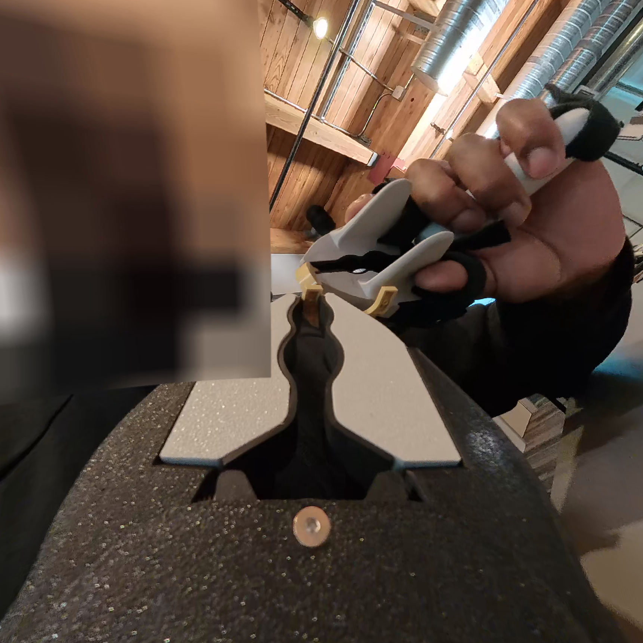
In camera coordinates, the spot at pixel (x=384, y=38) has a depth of 278 centimetres.
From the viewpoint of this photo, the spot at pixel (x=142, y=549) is 5 centimetres away.
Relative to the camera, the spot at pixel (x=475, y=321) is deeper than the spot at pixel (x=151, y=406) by 26 centimetres.
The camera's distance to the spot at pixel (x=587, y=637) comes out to 4 centimetres.
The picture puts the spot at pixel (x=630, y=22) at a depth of 414 centimetres.
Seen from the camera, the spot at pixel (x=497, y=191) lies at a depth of 15 centimetres.
